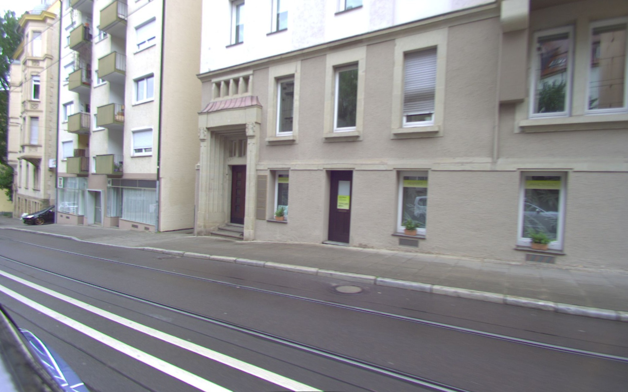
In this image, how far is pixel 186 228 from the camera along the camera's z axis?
16.5 metres

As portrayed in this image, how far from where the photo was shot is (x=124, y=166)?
57.9 feet

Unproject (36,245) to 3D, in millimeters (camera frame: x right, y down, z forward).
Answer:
(-10007, 1810, 11968)

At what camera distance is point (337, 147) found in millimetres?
9918

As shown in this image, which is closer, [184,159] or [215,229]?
[215,229]

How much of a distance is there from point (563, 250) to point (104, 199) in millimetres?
21204

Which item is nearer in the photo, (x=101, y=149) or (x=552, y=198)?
(x=552, y=198)

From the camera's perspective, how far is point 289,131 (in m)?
13.0

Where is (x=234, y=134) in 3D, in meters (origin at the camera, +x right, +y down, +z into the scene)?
(-2.97, -2.34, 13.00)

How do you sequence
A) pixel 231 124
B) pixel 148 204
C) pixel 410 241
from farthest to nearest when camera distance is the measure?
1. pixel 148 204
2. pixel 231 124
3. pixel 410 241

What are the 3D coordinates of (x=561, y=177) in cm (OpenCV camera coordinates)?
(569, -39, 736)

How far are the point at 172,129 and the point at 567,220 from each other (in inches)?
604

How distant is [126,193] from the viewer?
17648mm

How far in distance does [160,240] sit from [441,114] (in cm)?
1065

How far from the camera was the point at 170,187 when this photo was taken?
15.8 metres

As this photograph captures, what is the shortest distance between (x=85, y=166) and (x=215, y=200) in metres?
12.6

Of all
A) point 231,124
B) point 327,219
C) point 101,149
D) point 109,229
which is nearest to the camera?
point 327,219

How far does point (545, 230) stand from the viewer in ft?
24.7

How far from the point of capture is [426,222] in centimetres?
893

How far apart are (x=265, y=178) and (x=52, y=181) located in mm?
24661

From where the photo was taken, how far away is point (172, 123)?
1567 cm

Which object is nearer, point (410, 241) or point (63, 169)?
point (410, 241)

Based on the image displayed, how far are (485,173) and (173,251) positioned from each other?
856cm
